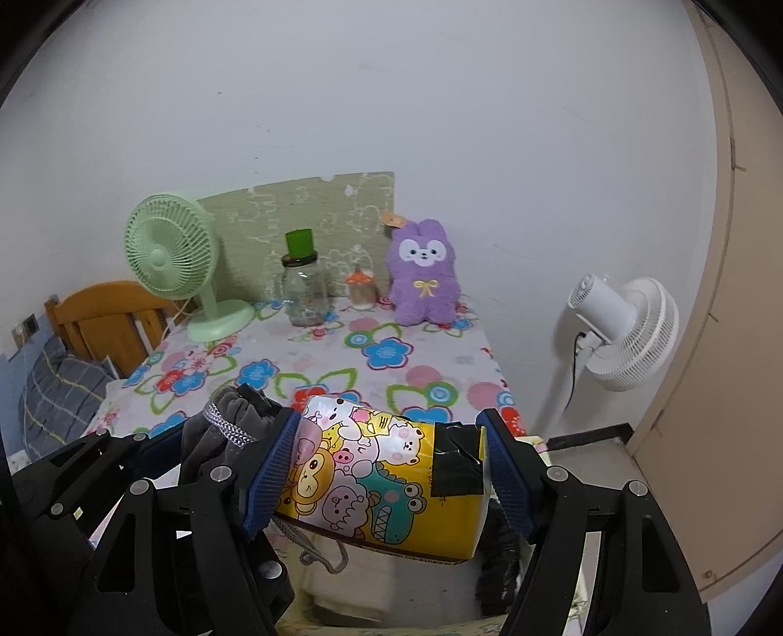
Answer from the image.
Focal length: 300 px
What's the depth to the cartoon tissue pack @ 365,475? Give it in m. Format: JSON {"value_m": 0.091}
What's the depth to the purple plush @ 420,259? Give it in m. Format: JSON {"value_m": 0.553}
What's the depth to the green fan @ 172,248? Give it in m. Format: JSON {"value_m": 0.408}
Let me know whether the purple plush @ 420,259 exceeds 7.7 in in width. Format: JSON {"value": false}
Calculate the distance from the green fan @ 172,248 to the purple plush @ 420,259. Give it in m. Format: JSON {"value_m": 0.456}
